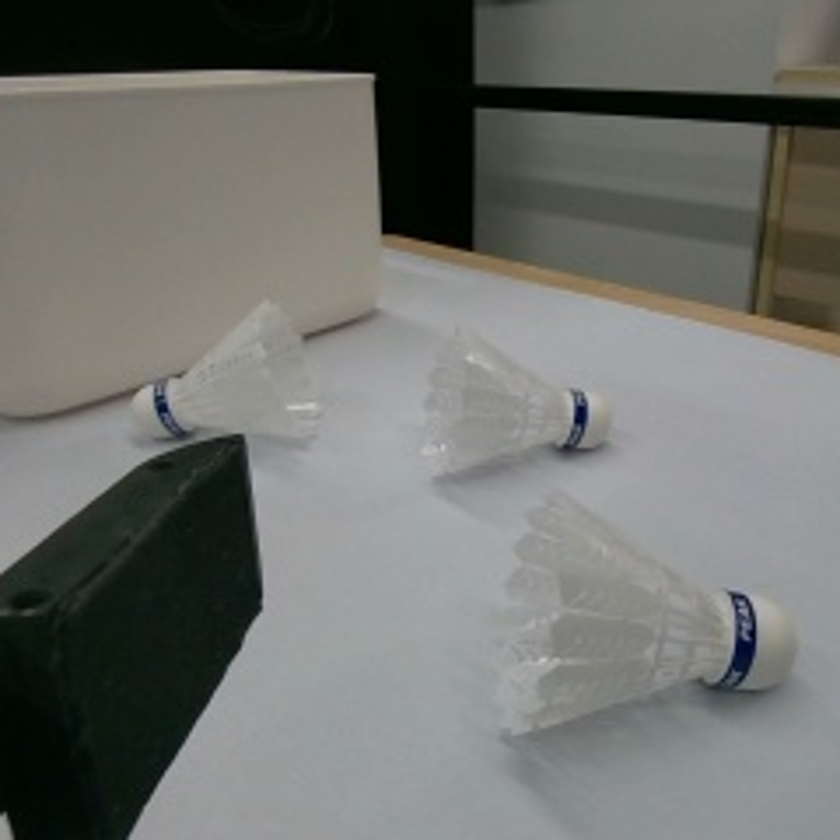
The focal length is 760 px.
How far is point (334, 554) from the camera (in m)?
0.271
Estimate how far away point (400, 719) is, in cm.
20.3
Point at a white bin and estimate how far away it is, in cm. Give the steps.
Pixel: (89, 211)
Edge pixels: (87, 78), (95, 397)
Size in pixels = √((95 − 87)² + (397 − 78)²) = 319 px
Real size ≈ 14.7 cm
Distance = focal length × real size ÷ size in pixels = 760 × 14.7 ÷ 319 = 35.0 cm
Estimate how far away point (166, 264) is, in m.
0.380
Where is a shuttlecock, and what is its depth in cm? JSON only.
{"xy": [621, 635], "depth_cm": 18.3}
